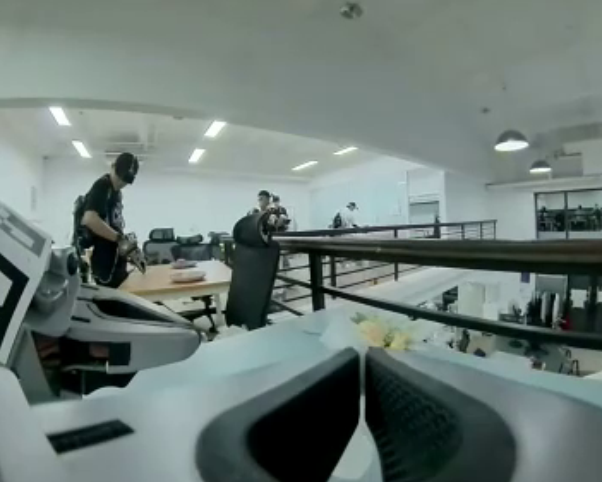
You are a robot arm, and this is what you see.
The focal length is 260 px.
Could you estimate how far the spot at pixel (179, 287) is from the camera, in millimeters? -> 1562 millimeters
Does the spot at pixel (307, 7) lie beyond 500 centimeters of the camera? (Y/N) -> N
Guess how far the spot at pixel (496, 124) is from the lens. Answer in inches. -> 149 inches
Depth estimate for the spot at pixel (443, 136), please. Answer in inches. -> 153 inches
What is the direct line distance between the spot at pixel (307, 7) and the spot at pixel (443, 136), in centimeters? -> 308 centimeters
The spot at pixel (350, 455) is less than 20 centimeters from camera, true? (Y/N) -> N
